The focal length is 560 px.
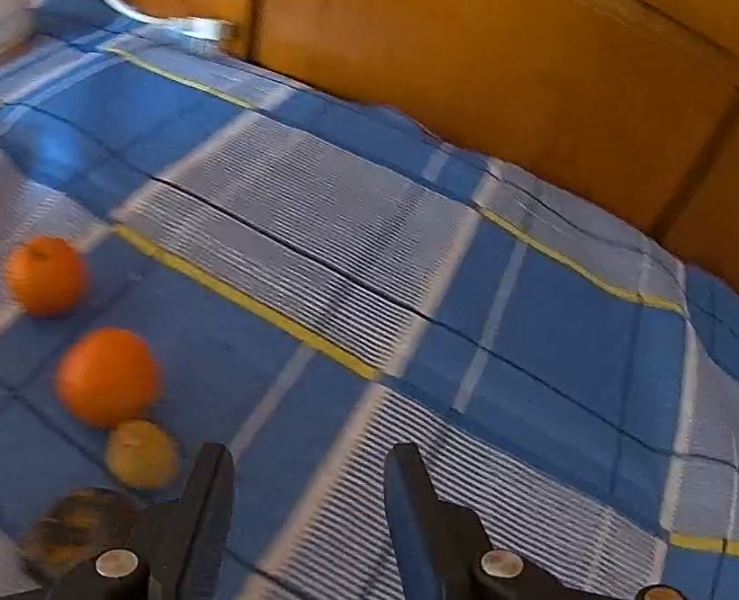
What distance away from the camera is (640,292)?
13.92 inches

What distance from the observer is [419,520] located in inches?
3.60

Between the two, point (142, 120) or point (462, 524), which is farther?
point (142, 120)

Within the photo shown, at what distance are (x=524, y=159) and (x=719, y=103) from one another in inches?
6.74

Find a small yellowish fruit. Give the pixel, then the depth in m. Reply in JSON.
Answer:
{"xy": [143, 452], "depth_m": 0.192}

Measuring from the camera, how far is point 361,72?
436 mm

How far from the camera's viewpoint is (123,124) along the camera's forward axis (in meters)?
0.34

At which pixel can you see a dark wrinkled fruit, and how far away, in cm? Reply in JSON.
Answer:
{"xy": [74, 533], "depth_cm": 15.6}

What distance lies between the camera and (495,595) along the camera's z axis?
0.07 meters

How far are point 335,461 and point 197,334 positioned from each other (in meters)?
0.09

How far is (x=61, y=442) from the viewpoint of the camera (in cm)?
20.1

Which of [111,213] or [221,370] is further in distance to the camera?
[111,213]

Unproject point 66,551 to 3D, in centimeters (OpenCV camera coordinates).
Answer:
(-9.9, 8.5, 15.0)

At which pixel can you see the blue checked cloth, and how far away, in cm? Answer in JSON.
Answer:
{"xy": [545, 356], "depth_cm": 30.0}

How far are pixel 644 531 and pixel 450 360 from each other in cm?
14.0

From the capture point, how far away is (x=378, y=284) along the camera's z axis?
0.30 m

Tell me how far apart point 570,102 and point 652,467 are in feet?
0.88

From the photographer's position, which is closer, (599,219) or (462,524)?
(462,524)

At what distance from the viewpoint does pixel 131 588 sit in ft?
0.22

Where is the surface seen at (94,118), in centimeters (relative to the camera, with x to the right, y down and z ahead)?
(-18.8, -12.8, 33.4)
